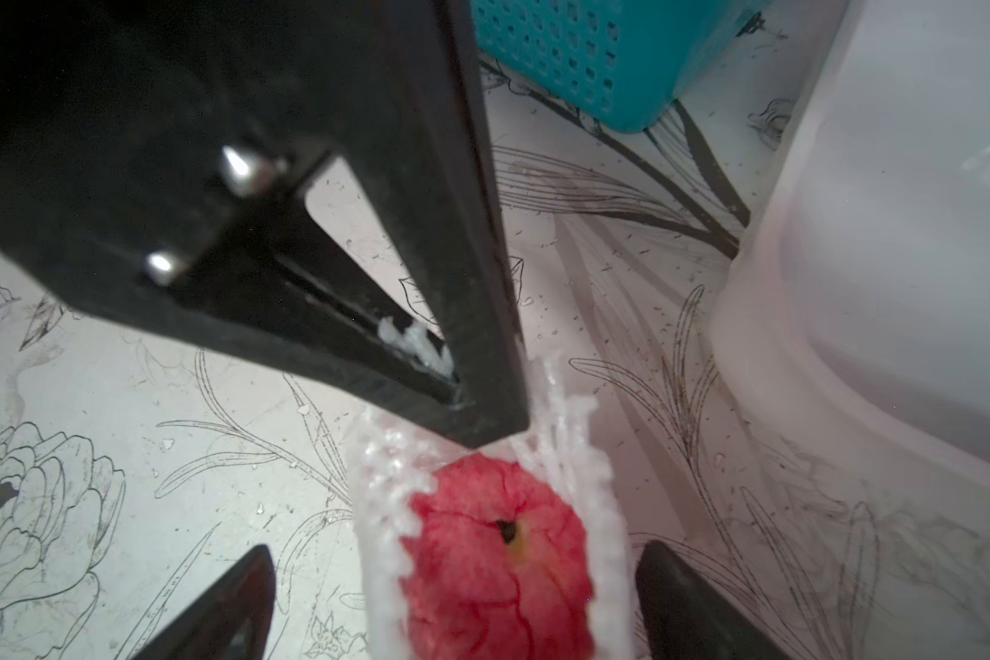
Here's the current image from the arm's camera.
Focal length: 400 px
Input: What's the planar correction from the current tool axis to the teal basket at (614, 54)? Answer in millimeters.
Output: 70 millimeters right / 117 millimeters up
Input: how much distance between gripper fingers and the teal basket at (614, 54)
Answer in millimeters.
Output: 204 millimeters
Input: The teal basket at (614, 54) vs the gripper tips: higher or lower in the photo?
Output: higher
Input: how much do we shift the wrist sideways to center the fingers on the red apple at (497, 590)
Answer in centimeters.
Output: 1 centimeter to the right
